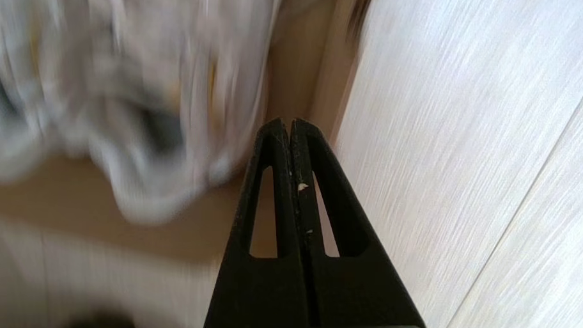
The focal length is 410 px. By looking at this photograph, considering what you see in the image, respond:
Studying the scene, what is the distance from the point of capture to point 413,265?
0.381 meters

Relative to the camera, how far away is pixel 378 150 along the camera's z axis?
1.042 feet

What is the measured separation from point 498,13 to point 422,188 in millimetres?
136

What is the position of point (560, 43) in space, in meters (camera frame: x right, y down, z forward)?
(0.170, -0.076, 0.272)

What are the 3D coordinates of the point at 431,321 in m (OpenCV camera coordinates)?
(0.136, 0.154, 0.423)

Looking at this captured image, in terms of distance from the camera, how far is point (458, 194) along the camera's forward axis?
33.6 cm

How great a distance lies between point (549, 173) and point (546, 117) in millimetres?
48

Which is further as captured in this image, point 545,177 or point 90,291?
point 90,291

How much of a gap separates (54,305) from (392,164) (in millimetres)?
408

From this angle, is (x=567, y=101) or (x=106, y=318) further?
(x=106, y=318)

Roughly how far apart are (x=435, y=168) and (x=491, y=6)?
4.70 inches

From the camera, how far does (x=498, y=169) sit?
0.321 metres

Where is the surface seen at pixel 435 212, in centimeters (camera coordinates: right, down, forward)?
(11.6, 3.9, 34.8)

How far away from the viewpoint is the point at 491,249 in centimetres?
36.5

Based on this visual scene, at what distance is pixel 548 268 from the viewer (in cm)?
37.3

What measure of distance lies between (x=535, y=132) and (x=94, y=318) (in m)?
0.472

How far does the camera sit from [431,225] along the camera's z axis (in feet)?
1.164

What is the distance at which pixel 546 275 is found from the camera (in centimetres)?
37.8

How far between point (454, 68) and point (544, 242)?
0.580 ft

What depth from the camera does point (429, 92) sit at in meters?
0.292

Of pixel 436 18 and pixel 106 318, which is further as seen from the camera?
pixel 106 318
